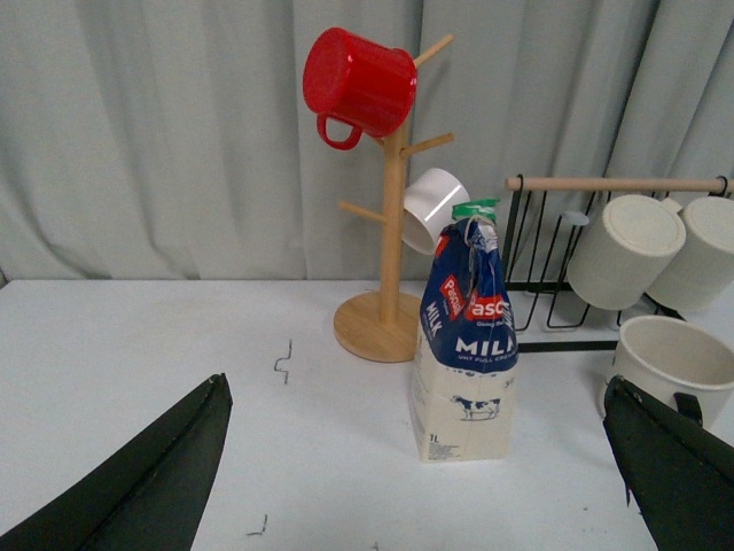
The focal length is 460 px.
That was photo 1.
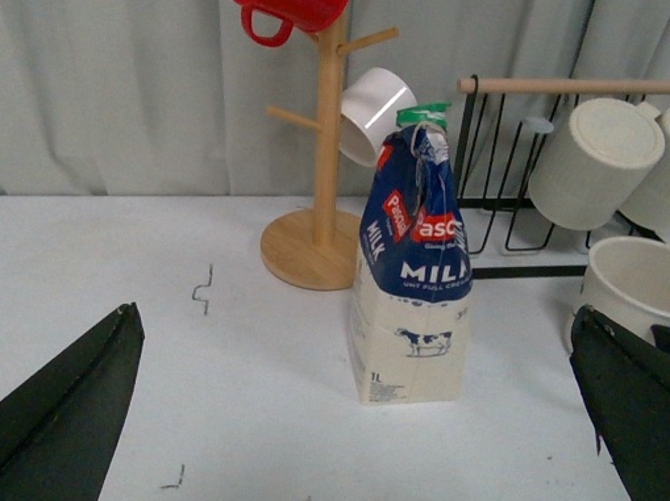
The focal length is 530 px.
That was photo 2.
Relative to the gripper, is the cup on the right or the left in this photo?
Right.
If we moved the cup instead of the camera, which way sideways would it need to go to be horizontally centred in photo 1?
Left.
